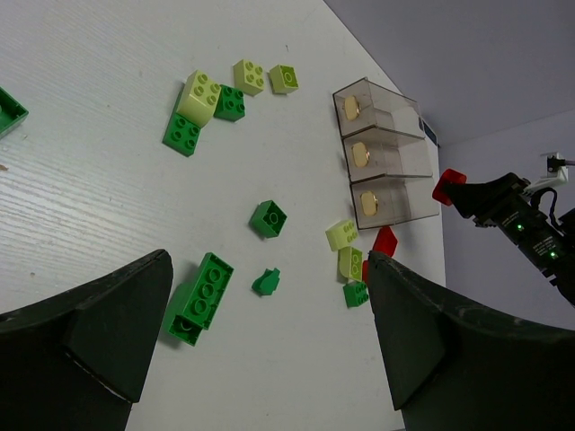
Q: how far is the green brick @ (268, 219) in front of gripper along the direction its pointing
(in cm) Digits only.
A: 17.7
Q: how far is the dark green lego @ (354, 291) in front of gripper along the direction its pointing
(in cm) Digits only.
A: 16.5
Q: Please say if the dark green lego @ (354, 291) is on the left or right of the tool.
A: right
